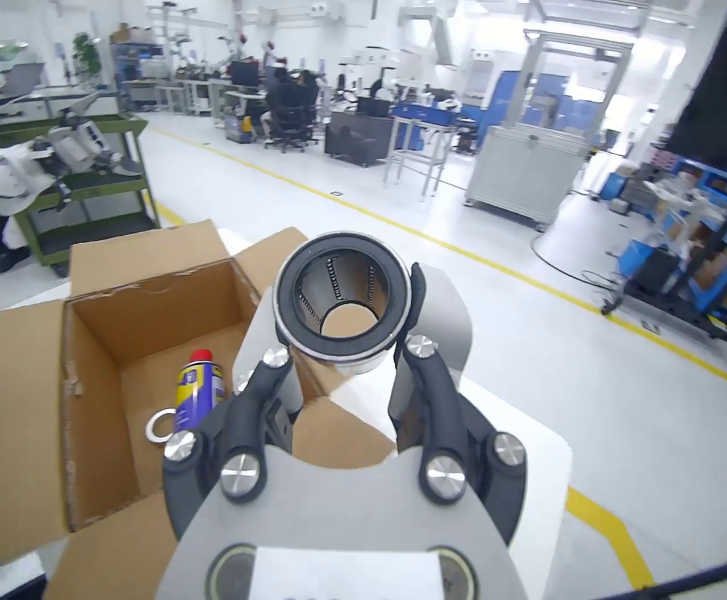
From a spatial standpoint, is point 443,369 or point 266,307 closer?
point 443,369

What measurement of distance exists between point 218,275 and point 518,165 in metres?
3.08

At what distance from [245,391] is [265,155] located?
14.597 ft

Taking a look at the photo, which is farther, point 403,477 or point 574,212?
point 574,212

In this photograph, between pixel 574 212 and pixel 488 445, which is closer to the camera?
pixel 488 445

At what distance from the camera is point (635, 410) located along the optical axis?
1163 mm

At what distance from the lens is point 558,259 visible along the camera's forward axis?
2.28m

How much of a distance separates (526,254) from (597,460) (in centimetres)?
172.6

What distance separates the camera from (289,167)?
11.827ft

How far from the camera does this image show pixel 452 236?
7.992 ft

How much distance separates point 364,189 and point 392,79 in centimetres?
205.0

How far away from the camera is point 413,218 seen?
2.70m

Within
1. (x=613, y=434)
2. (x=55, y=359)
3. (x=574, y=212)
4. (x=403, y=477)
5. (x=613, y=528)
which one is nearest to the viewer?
(x=403, y=477)

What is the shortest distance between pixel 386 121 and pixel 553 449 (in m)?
4.28

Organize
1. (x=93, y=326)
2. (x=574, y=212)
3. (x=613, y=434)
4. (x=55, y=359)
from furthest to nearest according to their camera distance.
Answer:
1. (x=574, y=212)
2. (x=613, y=434)
3. (x=93, y=326)
4. (x=55, y=359)

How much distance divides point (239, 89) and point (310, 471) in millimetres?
5277

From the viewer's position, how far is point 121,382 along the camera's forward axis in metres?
0.43

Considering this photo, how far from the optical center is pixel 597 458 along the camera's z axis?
0.97m

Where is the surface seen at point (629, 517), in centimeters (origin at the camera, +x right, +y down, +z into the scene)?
(95.4, 78.5, 80.1)

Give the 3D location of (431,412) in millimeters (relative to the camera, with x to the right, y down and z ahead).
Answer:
(20, 32, 70)

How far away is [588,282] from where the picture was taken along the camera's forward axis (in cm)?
204.2

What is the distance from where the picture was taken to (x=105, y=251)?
0.42 metres

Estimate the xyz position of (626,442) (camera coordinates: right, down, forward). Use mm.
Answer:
(1156, 643, 1033)
